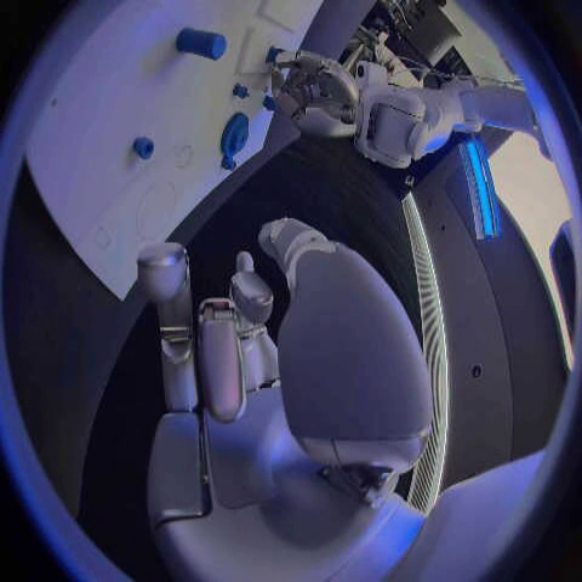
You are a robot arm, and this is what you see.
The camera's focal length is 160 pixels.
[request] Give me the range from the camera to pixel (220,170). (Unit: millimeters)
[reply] Roughly 247 mm from the viewpoint.
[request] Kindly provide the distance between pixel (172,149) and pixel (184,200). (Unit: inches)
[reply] I get 3.2 in.
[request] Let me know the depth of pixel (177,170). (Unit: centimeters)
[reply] That's 15.2 cm.
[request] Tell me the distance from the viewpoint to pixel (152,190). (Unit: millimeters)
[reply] Roughly 130 mm.
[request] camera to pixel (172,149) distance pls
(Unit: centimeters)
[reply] Roughly 12.6 cm from the viewpoint.
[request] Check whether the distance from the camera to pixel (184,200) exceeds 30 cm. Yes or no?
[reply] no
